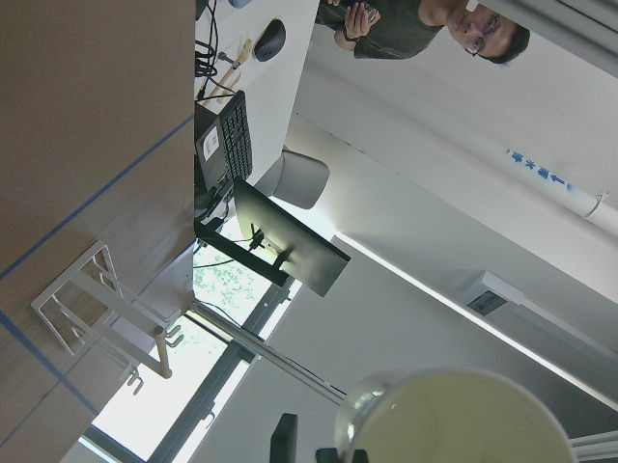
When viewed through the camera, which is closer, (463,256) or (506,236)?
(506,236)

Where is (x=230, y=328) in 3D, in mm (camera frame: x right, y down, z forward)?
(-237, 283, 1348)

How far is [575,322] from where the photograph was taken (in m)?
2.45

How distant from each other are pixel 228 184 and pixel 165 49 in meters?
0.68

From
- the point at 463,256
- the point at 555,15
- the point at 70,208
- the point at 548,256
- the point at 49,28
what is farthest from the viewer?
the point at 463,256

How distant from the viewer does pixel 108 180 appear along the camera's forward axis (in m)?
0.63

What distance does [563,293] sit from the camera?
2341 millimetres

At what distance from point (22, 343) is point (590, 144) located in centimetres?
272.1

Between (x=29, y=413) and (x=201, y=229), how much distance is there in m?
0.57

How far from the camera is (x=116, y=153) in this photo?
1.994ft

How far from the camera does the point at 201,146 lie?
92.3cm

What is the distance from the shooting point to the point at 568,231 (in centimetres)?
233.8

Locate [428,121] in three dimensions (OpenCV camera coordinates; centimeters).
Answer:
(64.3, -61.3, 243.0)

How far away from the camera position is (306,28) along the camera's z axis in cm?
127.2

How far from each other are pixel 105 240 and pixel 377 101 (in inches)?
81.09

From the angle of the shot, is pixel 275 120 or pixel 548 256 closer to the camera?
pixel 275 120

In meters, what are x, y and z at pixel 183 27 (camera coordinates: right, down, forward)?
(-0.163, -0.269, 0.584)

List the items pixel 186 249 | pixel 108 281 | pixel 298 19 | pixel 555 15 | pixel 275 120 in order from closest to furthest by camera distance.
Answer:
pixel 555 15, pixel 108 281, pixel 186 249, pixel 298 19, pixel 275 120

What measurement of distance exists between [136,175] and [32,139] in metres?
0.23

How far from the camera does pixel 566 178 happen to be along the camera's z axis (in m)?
2.58

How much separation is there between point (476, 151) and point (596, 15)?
86.00 inches

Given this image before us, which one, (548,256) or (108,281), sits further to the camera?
(548,256)

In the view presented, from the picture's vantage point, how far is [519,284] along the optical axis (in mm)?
2451
